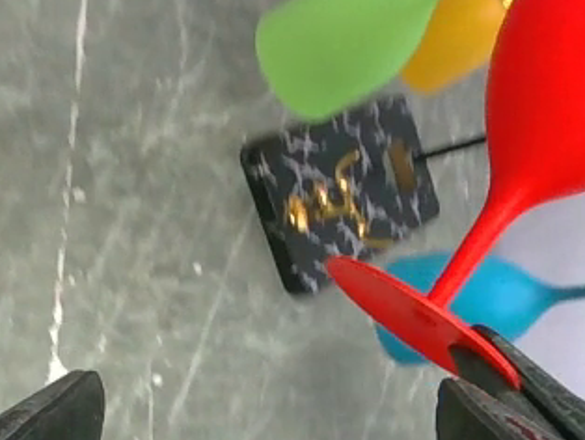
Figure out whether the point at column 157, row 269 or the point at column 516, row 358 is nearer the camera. The point at column 516, row 358.
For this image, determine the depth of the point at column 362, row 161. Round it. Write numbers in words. Twenty-nine inches.
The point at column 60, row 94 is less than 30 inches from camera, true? Yes.
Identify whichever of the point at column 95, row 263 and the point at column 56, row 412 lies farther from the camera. The point at column 95, row 263.
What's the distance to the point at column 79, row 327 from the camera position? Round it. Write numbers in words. Nineteen inches.
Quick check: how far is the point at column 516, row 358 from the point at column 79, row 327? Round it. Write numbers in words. Thirteen inches.
